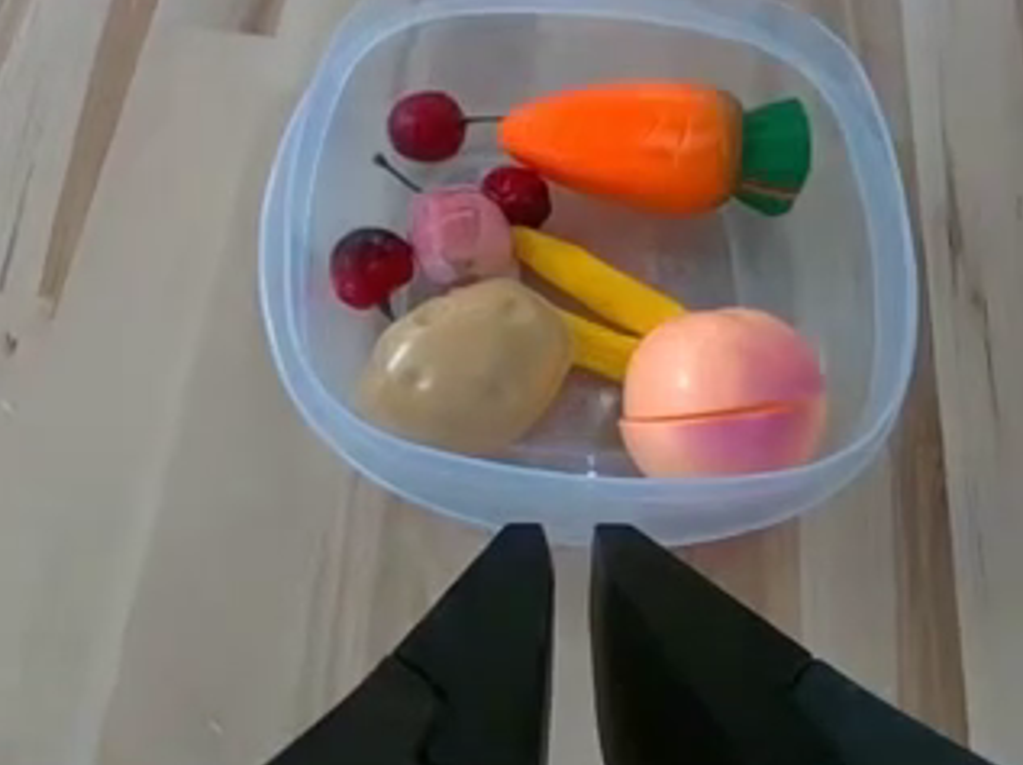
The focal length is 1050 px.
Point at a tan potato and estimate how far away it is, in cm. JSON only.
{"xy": [466, 369], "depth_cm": 27.2}
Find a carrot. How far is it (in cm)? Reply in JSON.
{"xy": [653, 143], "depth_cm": 30.3}
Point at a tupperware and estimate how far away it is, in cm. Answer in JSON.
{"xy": [495, 33], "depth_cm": 37.5}
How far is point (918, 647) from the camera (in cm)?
28.6
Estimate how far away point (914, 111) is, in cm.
36.9
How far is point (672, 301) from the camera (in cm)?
30.6
